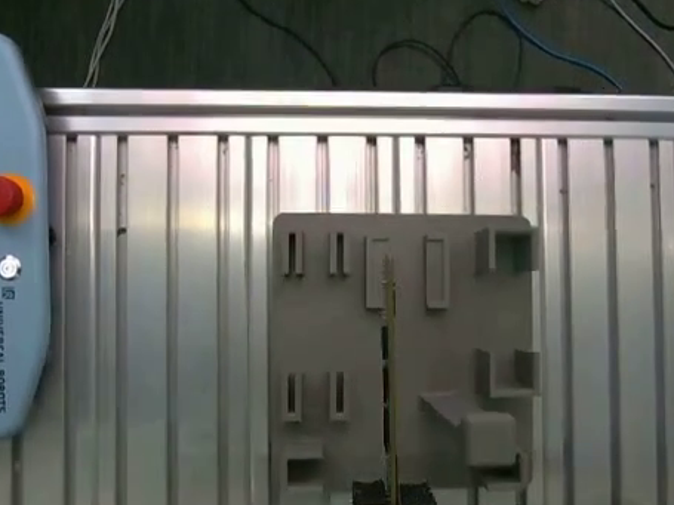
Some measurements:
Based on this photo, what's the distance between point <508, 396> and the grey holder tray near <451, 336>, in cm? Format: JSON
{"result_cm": 6.6}
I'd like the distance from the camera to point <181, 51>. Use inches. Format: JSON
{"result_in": 52.7}
